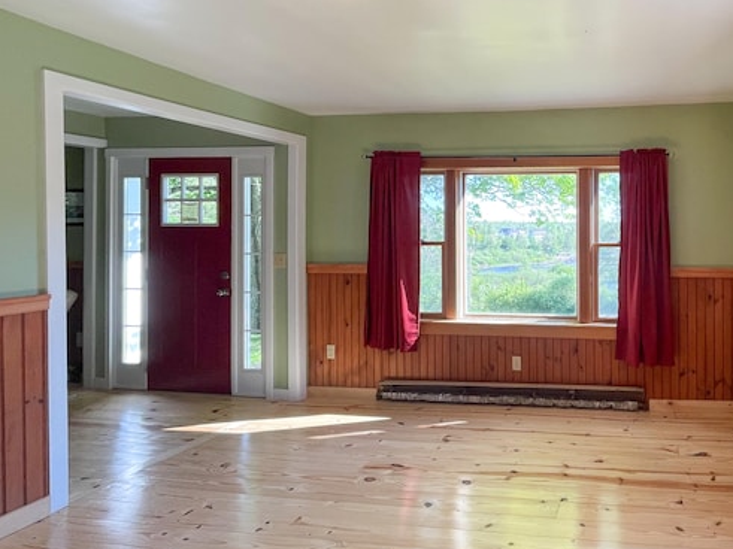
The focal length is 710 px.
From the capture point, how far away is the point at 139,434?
4.57 m

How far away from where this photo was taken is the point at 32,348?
3.12 metres

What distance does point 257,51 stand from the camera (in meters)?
3.59

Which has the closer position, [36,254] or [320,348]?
[36,254]

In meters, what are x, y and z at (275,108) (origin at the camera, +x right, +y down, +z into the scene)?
(-0.65, -1.19, 5.06)

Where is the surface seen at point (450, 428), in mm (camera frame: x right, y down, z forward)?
(543, 1002, 4630)

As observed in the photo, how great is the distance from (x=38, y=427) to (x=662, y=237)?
4018mm

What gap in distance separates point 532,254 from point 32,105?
3.54 meters

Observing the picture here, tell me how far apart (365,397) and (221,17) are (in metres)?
3.33

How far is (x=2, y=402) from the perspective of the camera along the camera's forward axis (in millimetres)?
2978

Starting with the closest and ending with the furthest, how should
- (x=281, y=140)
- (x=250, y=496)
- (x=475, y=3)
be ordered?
(x=475, y=3) < (x=250, y=496) < (x=281, y=140)

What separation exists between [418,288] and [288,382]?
1237 millimetres

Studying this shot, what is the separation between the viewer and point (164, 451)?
4226 millimetres

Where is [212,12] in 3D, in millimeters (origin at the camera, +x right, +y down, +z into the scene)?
(-640, -1091, 2942)

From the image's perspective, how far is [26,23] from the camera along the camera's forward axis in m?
3.02

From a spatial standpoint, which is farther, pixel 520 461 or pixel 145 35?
pixel 520 461

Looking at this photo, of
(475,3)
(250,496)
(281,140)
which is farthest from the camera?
(281,140)

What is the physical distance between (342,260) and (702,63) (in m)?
2.88

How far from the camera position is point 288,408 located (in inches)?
207

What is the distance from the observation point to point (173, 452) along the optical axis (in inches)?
165

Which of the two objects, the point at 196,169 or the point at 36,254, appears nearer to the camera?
the point at 36,254

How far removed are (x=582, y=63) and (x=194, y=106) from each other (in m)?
2.20

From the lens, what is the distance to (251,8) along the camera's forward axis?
2.88m
